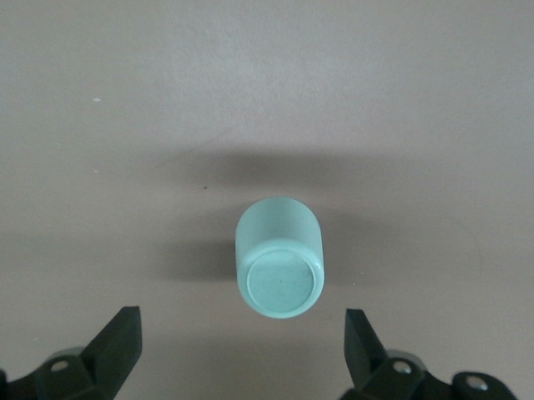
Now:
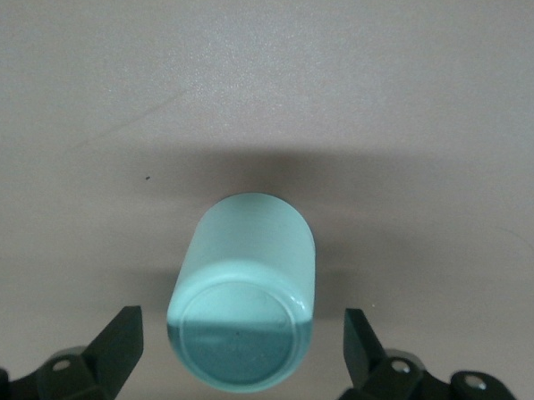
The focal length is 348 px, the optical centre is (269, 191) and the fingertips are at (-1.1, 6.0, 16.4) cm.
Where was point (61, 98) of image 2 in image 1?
[146, 134]
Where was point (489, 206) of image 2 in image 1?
[440, 202]
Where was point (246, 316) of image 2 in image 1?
[286, 271]
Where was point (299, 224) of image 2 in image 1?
[310, 217]
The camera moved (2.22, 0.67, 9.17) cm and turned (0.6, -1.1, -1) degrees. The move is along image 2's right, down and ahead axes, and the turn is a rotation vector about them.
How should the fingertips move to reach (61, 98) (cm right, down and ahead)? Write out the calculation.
In image 1: (146, 134)
Lens distortion: small
With the camera's turn undone = (146, 134) rotated by (-0.6, 1.1, 1) degrees = (155, 136)
Disparity in x = 155 - 61 = 94 px
Pixels from centre = 155 - 269 = -114 px
Depth = (focal length * move right - pixels from centre * move ahead) / disparity = (348 * 2.22 - (-114) * 9.17) / 94 = (772.56 - (-1045.38)) / 94 = 1817.94 / 94 = 19.3 cm
Right of the camera ≈ -11.7 cm
Down from the camera ≈ -5.3 cm
From the fingertips = (right, down, depth) - fingertips = (-11.7, -5.3, 19.3) - (-1.1, 6.0, 16.4) = (-10.6, -11.3, 2.9) cm
Would closing now pinch that exact spot? no
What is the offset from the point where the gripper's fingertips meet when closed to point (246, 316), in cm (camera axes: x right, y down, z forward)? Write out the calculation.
In image 1: (286, 271)
Lens distortion: small
With the camera's turn undone = (286, 271) rotated by (-0.6, 1.1, 1) degrees = (291, 275)
Disparity in x = 291 - 246 = 45 px
Pixels from centre = 291 - 269 = 22 px
Depth = (focal length * move right - pixels from centre * move ahead) / disparity = (348 * 2.22 - 22 * 9.17) / 45 = (772.56 - 201.74) / 45 = 570.82 / 45 = 12.7 cm
Right of the camera = (x - centre x) * depth / focal length = (246 - 269) * 12.7 / 348 = -0.8 cm
Down from the camera = (y - centre y) * depth / focal length = (316 - 191) * 12.7 / 348 = 4.6 cm
From the fingertips = (right, down, depth) - fingertips = (-0.8, 4.6, 12.7) - (-1.1, 6.0, 16.4) = (0.3, -1.4, -3.7) cm
Would closing now pinch that exact spot? maybe
